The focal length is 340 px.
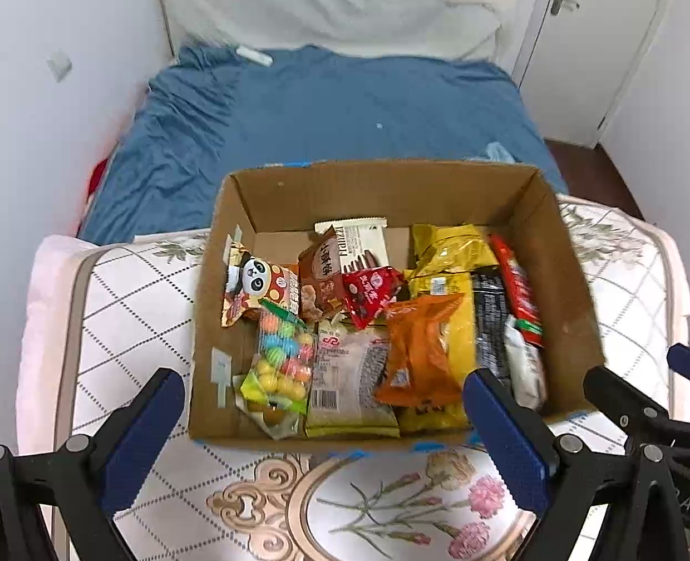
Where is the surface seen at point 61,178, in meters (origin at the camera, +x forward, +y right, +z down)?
(0.659, -0.760, -0.272)

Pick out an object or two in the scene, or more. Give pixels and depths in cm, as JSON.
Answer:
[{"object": "bed", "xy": [348, 115], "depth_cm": 104.3}, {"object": "barcode", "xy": [324, 399], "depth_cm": 29.8}]

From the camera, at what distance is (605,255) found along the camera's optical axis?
1.171ft

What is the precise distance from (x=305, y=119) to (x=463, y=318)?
93.3cm

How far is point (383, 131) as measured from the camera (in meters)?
1.018

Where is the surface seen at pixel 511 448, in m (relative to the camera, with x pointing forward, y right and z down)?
(0.080, 0.047, 0.047)

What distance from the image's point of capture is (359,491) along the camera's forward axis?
0.961 ft

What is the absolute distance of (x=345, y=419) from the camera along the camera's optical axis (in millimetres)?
289

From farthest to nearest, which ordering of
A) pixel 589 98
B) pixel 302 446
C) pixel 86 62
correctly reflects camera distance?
1. pixel 589 98
2. pixel 86 62
3. pixel 302 446

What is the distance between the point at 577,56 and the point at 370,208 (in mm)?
1907

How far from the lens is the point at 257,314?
320 mm

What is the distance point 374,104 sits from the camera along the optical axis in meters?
1.074

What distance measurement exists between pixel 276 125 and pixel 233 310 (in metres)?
0.887

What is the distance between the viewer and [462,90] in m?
1.142

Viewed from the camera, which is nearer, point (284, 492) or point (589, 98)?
point (284, 492)

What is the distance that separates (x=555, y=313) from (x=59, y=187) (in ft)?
3.529

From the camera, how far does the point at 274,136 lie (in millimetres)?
985

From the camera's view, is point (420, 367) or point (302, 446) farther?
point (420, 367)
